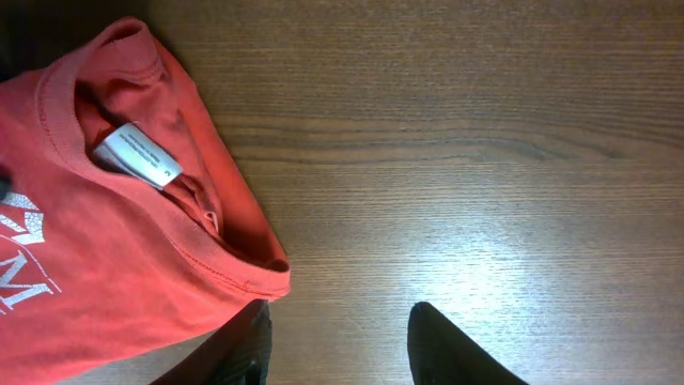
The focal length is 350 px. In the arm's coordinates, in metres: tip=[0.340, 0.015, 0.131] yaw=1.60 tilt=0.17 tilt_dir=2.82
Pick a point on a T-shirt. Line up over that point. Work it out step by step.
T-shirt: pixel (139, 260)
Where the gripper would land: (327, 186)
Offset right in the picture ≈ -0.125 m
Offset up in the picture ≈ -0.047 m
Picture right, in the arm's axes = (cos(yaw), sin(yaw)) = (cos(1.60), sin(1.60)) = (-0.029, 1.000)
Picture up, in the arm's axes = (-sin(yaw), cos(yaw)) = (-1.000, -0.029)
Move = offset right × picture right + offset up × picture up = -0.125 × (-0.029, 1.000) + (-0.047) × (-1.000, -0.029) = (0.051, -0.124) m
Goal = tip + move = (0.340, 0.015) + (0.051, -0.124) = (0.391, -0.109) m
Length of the move = √(0.051² + (-0.124)²) = 0.134 m
Already lined up (within 0.02 m)? 0.134 ≥ 0.02, so no
